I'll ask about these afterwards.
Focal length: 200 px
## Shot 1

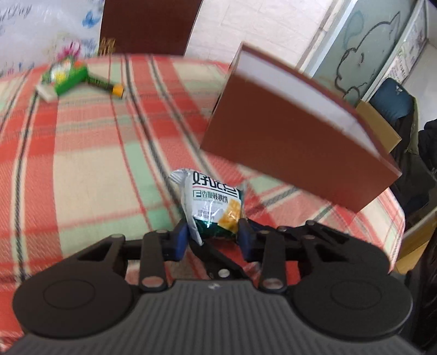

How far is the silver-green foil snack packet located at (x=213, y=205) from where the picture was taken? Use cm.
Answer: roughly 13 centimetres
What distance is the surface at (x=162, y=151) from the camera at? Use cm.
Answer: roughly 20 centimetres
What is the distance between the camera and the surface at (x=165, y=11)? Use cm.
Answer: roughly 29 centimetres
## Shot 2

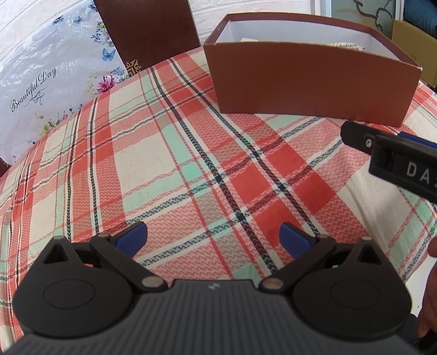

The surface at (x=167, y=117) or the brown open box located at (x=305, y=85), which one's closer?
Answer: the brown open box located at (x=305, y=85)
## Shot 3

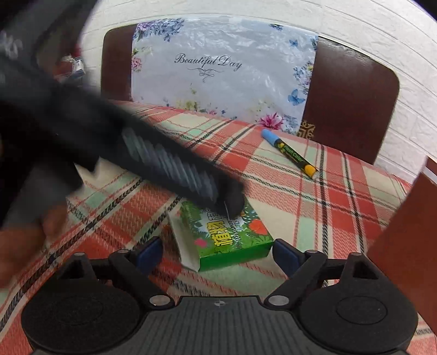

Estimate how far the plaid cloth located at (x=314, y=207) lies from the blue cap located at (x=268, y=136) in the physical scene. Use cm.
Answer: roughly 18 centimetres
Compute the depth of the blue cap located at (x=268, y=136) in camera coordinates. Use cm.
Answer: roughly 35 centimetres
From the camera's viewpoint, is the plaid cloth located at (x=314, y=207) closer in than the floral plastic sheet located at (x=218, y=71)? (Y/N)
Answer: Y
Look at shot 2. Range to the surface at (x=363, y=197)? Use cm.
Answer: roughly 15 centimetres
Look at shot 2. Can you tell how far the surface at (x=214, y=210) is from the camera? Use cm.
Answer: roughly 18 centimetres
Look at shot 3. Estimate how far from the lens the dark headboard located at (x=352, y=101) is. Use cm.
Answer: roughly 35 centimetres
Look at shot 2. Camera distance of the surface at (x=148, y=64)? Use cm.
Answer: roughly 41 centimetres
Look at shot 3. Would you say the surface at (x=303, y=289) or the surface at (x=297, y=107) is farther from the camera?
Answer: the surface at (x=297, y=107)
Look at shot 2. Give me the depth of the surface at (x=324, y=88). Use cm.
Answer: roughly 18 centimetres
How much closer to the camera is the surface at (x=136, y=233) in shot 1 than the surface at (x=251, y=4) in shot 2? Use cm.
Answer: 26 centimetres
